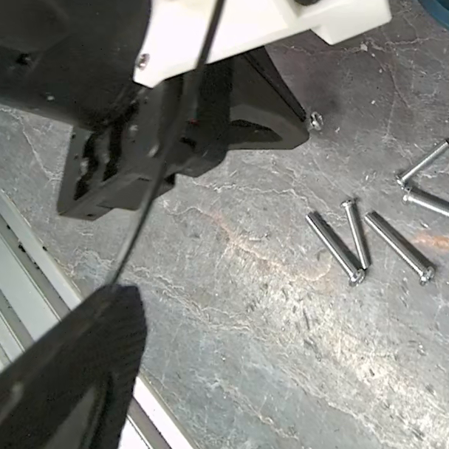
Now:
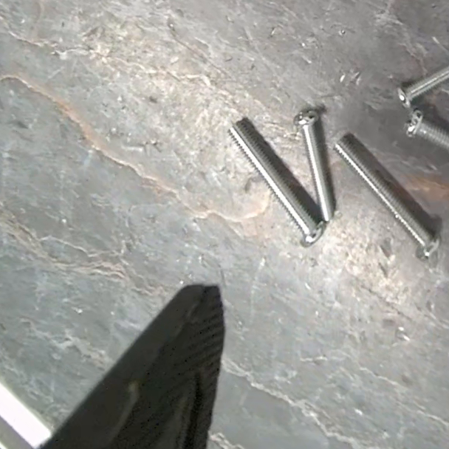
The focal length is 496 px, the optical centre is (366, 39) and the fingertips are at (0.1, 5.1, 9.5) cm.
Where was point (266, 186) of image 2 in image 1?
[329, 253]
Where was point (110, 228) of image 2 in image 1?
[242, 296]
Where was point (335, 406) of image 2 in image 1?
[384, 416]
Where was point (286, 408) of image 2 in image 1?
[352, 421]
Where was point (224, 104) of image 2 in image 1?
[303, 204]
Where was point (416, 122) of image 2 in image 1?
[407, 194]
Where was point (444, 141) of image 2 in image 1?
[427, 205]
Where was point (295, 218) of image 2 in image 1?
[347, 272]
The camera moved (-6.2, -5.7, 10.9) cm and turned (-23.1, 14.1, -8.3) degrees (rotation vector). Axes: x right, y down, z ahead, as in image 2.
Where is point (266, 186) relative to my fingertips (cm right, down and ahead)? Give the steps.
Match in image 1: (329, 253)
Lens distortion: small
With the camera's turn undone = (329, 253) rotated by (23.1, -14.1, 8.3) degrees = (193, 30)
Parallax in y = 30 - 186 = -156 px
Pixels from centre = 30 - 39 = -9 px
Depth = (focal length × move down - pixels from centre × move ahead) / parallax = (496 × (-5.7) - (-9) × 10.9) / (-156) = (-2827.2 - (-98.1)) / (-156) = -2729.1 / (-156) = 17.5 cm
Right of the camera ≈ -3.5 cm
Down from the camera ≈ 4.8 cm
From the fingertips = (right, down, depth) - fingertips = (-3.5, 4.8, 17.5) - (0.1, 5.1, 9.5) = (-3.6, -0.3, 8.0) cm
Between the fingers? no
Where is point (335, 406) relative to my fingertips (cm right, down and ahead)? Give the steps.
Match in image 1: (384, 416)
Lens distortion: small
With the camera's turn undone = (384, 416) rotated by (23.1, -14.1, 8.3) degrees = (234, 161)
Parallax in y = 161 - 406 = -245 px
Pixels from centre = 161 - 39 = 122 px
Depth = (focal length × move down - pixels from centre × move ahead) / parallax = (496 × (-5.7) - 122 × 10.9) / (-245) = (-2827.2 - 1329.8) / (-245) = -4157 / (-245) = 17.0 cm
Right of the camera ≈ -1.1 cm
Down from the camera ≈ 11.8 cm
From the fingertips = (right, down, depth) - fingertips = (-1.1, 11.8, 17.0) - (0.1, 5.1, 9.5) = (-1.2, 6.7, 7.5) cm
Between the fingers? no
